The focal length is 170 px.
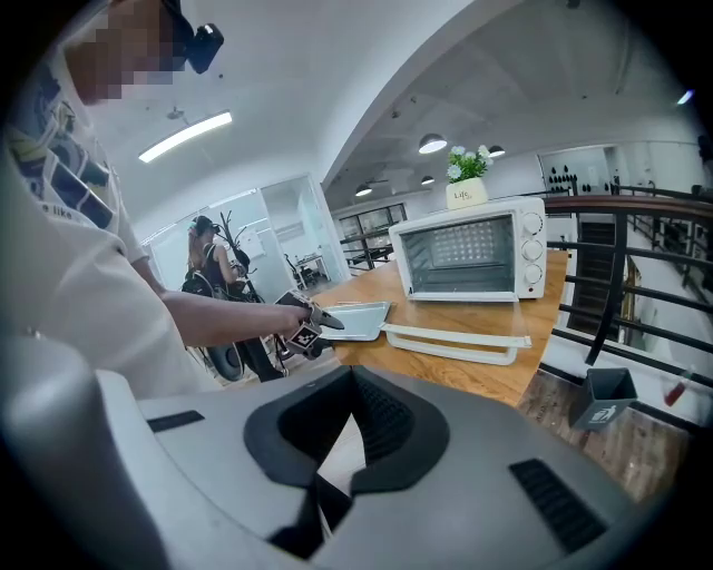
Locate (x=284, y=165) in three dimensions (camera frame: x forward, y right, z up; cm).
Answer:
(242.2, -122.0, 203.4)

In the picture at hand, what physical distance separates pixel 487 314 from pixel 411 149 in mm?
4887

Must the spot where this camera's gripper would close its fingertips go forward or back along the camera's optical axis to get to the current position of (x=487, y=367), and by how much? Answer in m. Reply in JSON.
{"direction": "forward", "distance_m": 0.145}

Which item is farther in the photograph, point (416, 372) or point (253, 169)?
point (253, 169)

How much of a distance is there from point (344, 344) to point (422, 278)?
37.5cm

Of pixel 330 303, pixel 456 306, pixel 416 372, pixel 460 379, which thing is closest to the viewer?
pixel 460 379

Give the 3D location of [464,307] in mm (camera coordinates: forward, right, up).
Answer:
(443, 322, -75)

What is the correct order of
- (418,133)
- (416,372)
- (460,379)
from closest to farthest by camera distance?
(460,379), (416,372), (418,133)

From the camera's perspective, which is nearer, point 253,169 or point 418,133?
point 253,169

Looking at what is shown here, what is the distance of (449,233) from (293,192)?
326.3 centimetres

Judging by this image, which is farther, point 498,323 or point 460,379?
point 498,323

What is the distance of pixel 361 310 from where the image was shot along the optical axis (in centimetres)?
65.6

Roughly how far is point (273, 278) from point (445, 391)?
3.046m

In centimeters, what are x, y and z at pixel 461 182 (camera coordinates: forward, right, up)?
(38.9, 30.4, 28.8)

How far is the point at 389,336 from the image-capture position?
1.324 ft

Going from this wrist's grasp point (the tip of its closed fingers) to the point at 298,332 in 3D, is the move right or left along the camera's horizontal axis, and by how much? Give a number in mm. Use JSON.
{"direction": "left", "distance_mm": 111}

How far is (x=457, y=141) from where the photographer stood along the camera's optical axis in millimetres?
3115

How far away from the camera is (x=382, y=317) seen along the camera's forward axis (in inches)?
21.25

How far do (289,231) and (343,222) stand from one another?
7.009 ft

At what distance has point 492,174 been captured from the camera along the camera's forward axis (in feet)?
11.476

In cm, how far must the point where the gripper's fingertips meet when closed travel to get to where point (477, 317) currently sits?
43.4

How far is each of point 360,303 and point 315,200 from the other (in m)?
2.752

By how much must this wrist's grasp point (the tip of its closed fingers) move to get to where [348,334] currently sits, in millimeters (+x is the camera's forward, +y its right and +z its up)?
(421, -16, -115)

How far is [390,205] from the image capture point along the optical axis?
534.5cm

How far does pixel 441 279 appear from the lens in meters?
0.588

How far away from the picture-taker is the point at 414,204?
18.128 ft

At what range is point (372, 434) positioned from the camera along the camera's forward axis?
78mm
